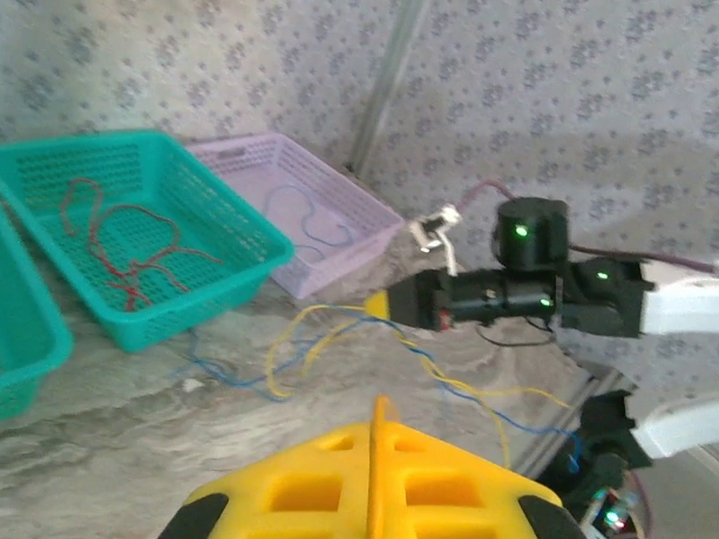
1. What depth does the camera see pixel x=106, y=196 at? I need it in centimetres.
approximately 72.2 cm
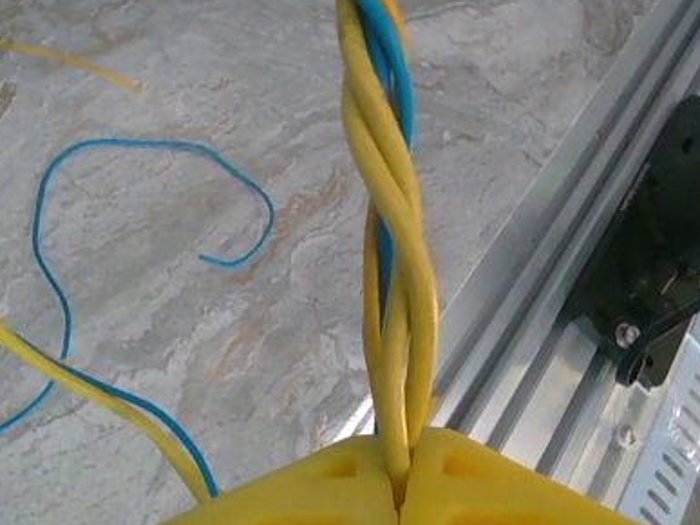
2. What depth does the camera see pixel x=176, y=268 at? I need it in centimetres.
approximately 29.1 cm
